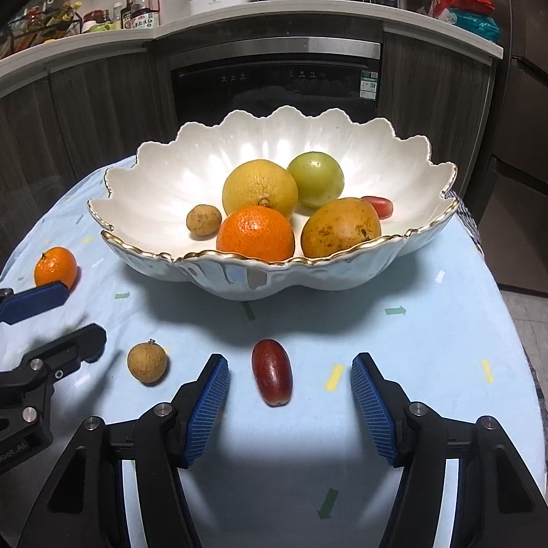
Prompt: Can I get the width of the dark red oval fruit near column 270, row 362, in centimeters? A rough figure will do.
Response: 2

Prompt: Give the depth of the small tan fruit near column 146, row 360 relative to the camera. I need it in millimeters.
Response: 115

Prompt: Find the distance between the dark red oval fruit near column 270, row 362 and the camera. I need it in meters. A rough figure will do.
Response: 0.12

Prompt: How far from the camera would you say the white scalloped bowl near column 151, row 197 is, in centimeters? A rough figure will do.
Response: 20

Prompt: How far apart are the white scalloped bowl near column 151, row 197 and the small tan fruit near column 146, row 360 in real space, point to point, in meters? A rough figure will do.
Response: 0.16

